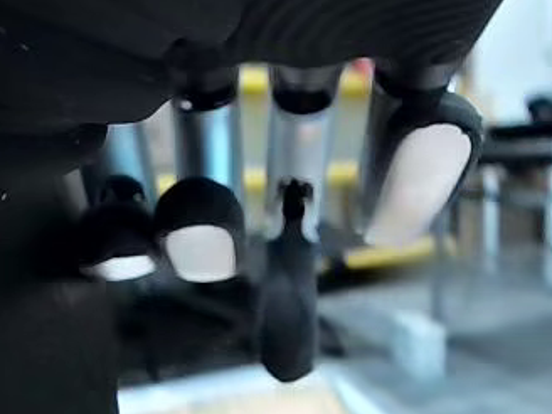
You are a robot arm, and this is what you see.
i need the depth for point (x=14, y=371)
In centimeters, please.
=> 7.2
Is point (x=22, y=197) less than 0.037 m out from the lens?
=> No
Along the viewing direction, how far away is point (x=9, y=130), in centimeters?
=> 6.0
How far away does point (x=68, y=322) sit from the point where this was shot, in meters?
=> 0.090
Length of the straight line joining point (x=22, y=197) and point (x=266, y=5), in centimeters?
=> 5.2
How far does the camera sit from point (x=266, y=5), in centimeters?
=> 7.2
